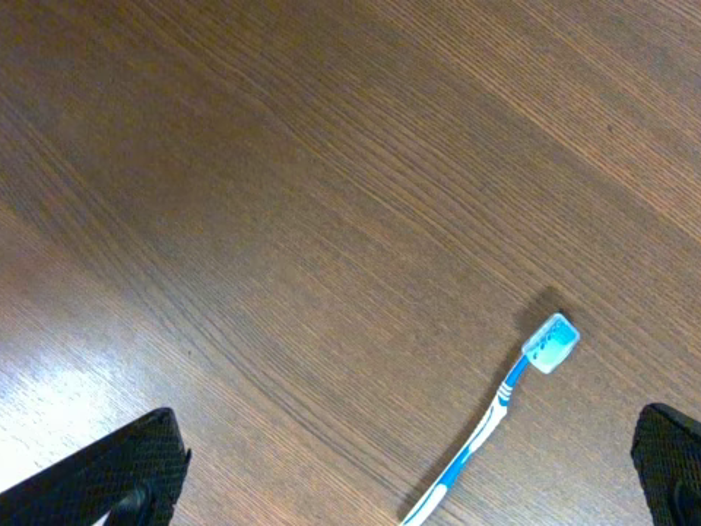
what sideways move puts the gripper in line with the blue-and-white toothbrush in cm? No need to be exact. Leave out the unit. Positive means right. +9
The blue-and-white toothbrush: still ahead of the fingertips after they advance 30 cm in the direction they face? No.
